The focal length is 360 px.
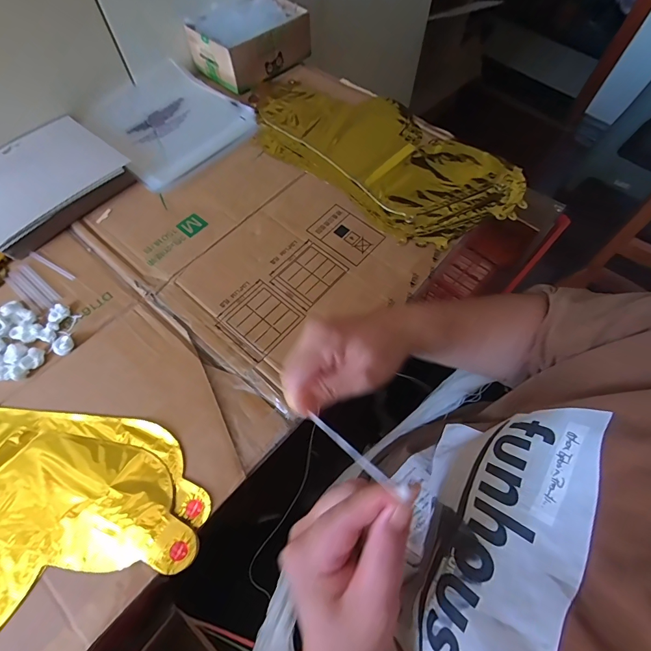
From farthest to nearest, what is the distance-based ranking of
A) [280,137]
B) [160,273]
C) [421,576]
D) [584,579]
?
[280,137] → [160,273] → [421,576] → [584,579]

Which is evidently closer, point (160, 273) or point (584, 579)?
point (584, 579)

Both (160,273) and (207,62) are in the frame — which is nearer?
(160,273)

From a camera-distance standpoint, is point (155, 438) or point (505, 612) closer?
point (505, 612)

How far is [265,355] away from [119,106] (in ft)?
1.773

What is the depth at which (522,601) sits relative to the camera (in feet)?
0.678

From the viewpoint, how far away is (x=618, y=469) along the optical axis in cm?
21.0

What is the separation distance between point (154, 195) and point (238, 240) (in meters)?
0.159

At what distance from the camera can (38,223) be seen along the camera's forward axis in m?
0.485

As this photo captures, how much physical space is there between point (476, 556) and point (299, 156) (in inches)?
21.74

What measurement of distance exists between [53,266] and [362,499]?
50.1 centimetres

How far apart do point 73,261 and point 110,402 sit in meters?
0.217

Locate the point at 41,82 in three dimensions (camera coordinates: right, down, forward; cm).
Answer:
(-42.9, -36.7, 55.1)

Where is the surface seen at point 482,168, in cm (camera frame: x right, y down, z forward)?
(24.7, -24.7, 57.2)

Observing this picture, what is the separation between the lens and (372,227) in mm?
514

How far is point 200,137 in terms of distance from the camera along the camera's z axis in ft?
1.902

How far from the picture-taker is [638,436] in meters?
0.211

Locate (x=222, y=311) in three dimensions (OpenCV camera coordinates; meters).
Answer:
(-0.127, -0.017, 0.448)

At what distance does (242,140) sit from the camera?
23.07 inches

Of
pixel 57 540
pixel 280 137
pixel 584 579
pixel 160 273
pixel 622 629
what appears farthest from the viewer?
pixel 280 137

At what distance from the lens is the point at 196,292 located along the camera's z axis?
457 millimetres

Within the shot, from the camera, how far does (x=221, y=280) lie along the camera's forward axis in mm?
465

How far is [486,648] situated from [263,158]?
604 mm
